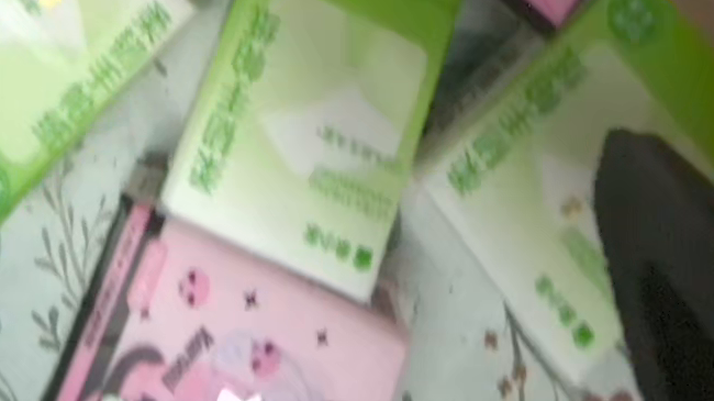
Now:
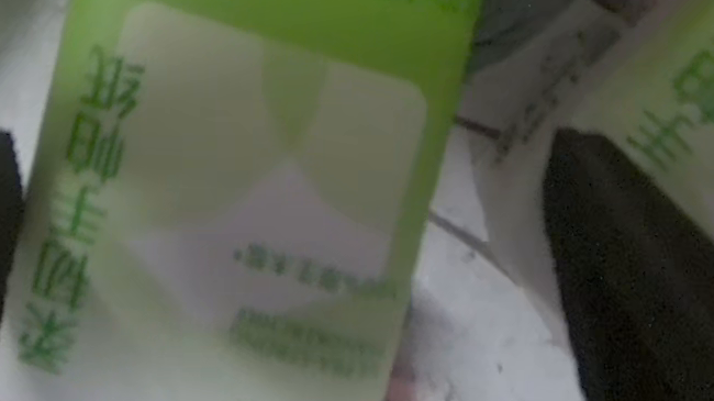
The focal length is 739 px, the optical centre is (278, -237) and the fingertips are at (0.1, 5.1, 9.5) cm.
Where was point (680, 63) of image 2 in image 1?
[530, 79]
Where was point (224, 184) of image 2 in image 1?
[316, 90]
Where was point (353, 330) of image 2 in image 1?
[376, 187]
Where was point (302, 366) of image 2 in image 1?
[346, 205]
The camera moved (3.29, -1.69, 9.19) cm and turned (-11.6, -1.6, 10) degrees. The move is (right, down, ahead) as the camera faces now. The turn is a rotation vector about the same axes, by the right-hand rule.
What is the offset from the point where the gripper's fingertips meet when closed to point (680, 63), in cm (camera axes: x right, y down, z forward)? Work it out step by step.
Same point in image 1: (530, 79)
Lens distortion: small, but non-square pixels can throw off triangulation
Depth by eye ≈ 9.0 cm
Right of the camera ≈ 4.9 cm
Down from the camera ≈ 3.4 cm
From the fingertips = (right, down, depth) − fingertips = (4.9, 3.4, 9.0) − (0.1, 5.1, 9.5) = (4.8, -1.7, -0.5) cm
Between the fingers? maybe
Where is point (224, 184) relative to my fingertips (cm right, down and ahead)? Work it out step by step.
Same point in image 1: (316, 90)
Lens distortion: small
Without the rotation = (316, 90) rotated by (11.6, 1.6, -10) degrees = (374, -87)
Disparity in y = -87 − 184 = -271 px
Pixels from centre = -87 − (-237) = 150 px
Depth = (focal length × move down − pixels from centre × move ahead) / disparity = (739 × (-1.69) − 150 × 9.19) / (-271) = (-1248.91 − 1378.5) / (-271) = -2627.41 / (-271) = 9.7 cm
Right of the camera ≈ -0.7 cm
Down from the camera ≈ 5.2 cm
From the fingertips = (right, down, depth) − fingertips = (-0.7, 5.2, 9.7) − (0.1, 5.1, 9.5) = (-0.8, 0.1, 0.2) cm
Between the fingers? yes
